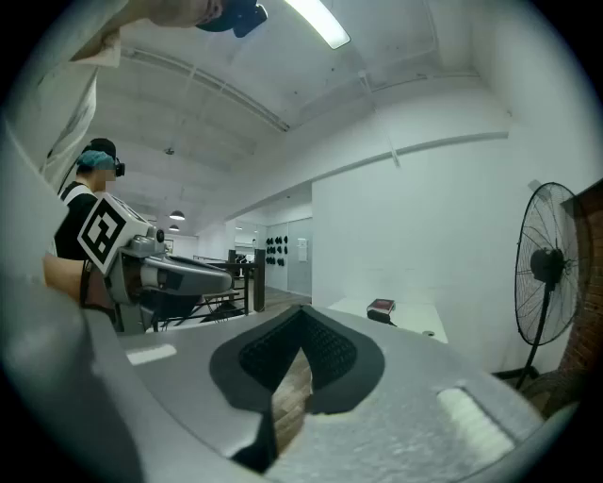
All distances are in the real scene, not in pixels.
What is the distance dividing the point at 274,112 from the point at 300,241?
3044 millimetres

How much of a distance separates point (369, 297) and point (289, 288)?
335.5 centimetres

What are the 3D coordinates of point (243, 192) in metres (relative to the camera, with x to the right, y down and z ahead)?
(-1.246, -0.977, 2.816)

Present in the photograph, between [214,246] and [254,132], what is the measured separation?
12.895ft

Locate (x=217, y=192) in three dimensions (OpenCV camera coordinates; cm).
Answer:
(-285.3, -154.5, 424.1)

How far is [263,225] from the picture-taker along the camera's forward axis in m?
5.122

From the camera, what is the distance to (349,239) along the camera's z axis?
4.371 ft

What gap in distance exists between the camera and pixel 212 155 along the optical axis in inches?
109.31

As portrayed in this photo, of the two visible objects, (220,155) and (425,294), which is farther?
(220,155)

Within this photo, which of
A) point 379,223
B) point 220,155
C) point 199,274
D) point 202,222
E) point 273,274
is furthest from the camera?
point 202,222

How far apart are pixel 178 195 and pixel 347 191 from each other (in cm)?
599.1

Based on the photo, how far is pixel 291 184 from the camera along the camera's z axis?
1.866 m

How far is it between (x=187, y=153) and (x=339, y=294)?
415.2 centimetres

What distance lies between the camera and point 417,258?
92.8 centimetres

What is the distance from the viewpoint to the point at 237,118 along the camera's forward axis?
1923mm

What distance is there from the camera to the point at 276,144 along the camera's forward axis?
7.391 feet

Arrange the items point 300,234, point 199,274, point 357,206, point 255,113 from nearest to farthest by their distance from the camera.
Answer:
1. point 199,274
2. point 357,206
3. point 255,113
4. point 300,234

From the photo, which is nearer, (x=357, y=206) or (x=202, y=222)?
(x=357, y=206)

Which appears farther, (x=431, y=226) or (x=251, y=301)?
(x=251, y=301)

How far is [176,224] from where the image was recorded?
525.3 cm

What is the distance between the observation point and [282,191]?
2.012m

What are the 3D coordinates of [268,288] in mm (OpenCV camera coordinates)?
(-1194, 1704, 4729)

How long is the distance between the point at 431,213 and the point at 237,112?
299.0 centimetres
